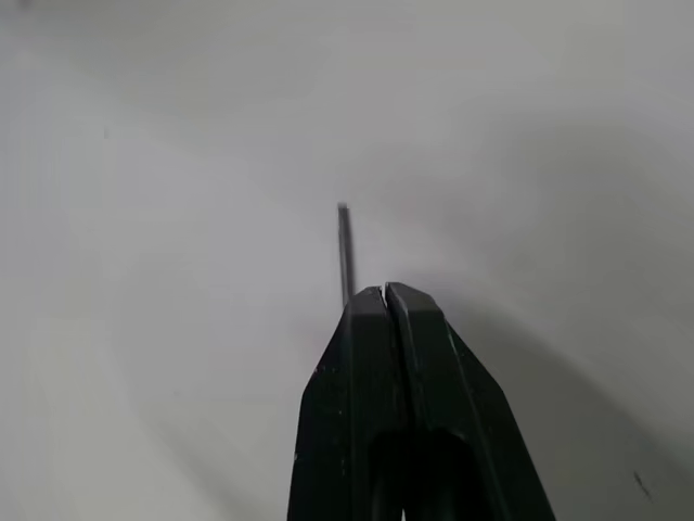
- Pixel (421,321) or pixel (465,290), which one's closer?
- Pixel (421,321) is the nearer one.
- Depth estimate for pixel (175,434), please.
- 136 mm, roughly.
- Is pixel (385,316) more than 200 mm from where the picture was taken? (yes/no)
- no
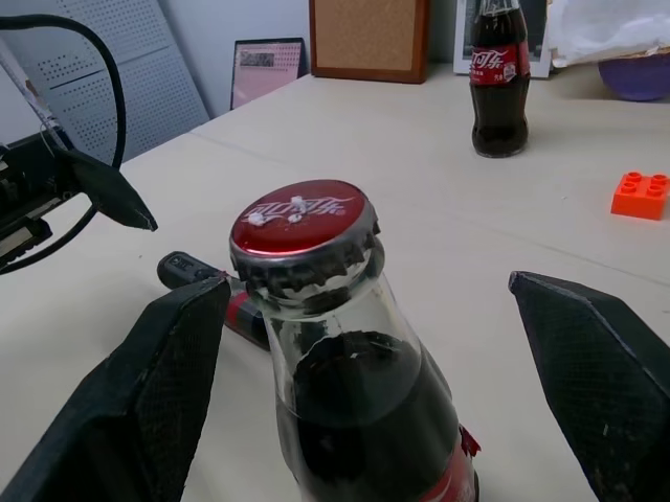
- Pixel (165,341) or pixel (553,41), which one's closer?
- Pixel (165,341) is the nearer one.
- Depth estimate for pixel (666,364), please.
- 60 mm, roughly.
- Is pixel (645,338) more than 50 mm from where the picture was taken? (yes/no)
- yes
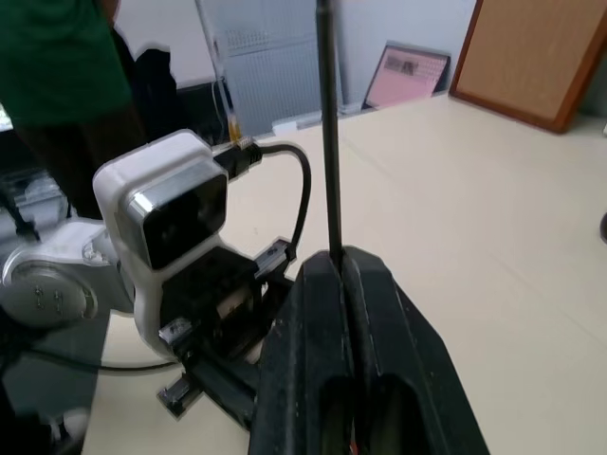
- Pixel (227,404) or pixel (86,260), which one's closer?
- Pixel (227,404) is the nearer one.
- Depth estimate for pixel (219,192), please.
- 158 mm, roughly.
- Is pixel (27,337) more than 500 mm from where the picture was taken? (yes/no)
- no
